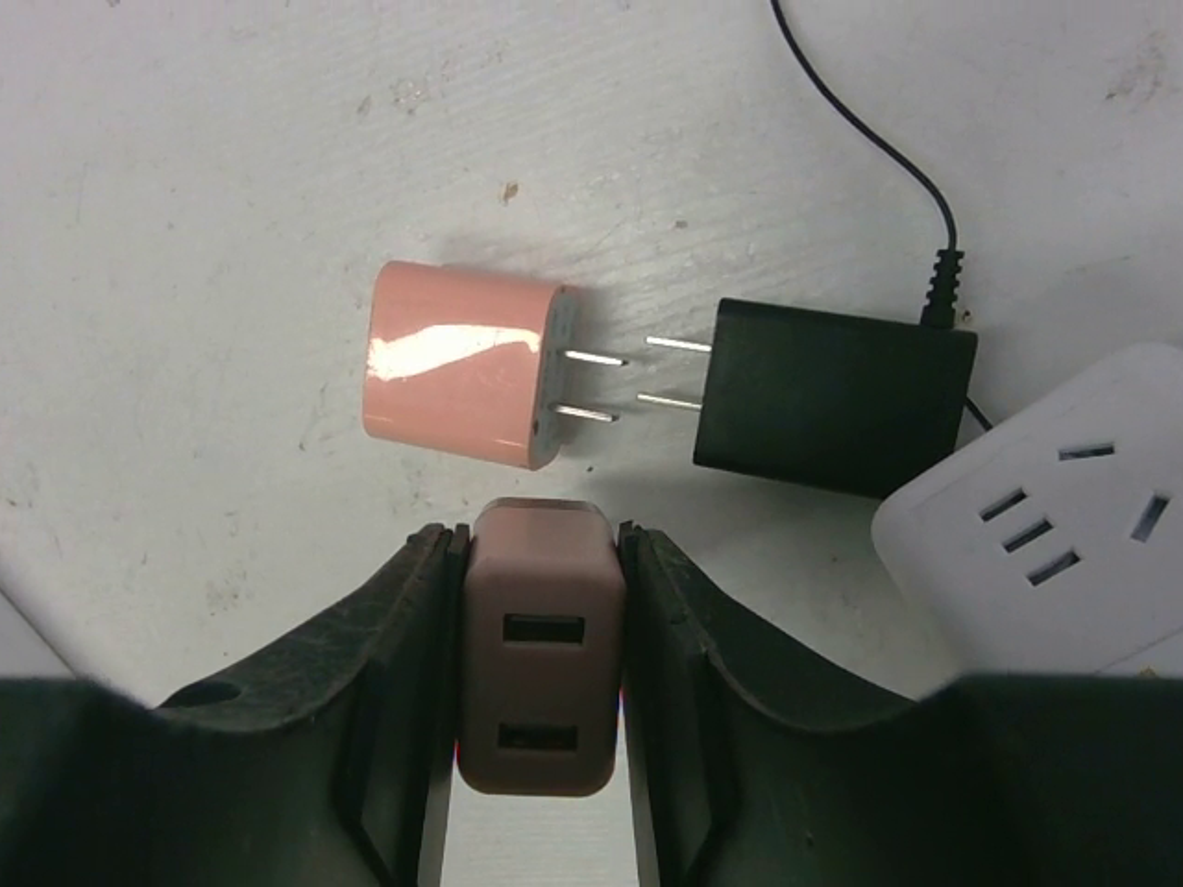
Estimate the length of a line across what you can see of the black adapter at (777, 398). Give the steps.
Actual size: about 6.6 cm
Endpoints: (640, 398), (965, 398)
Apparent size = 965 - 640 = 325 px
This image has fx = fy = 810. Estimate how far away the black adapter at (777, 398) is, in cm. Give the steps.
Depth = focal length * actual size / apparent size = 810 * 6.6 / 325 = 16.4 cm
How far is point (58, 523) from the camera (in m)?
0.258
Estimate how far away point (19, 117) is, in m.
0.240
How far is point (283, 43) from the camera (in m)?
0.209
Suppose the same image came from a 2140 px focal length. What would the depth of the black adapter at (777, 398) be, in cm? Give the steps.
Depth = focal length * actual size / apparent size = 2140 * 6.6 / 325 = 43.5 cm
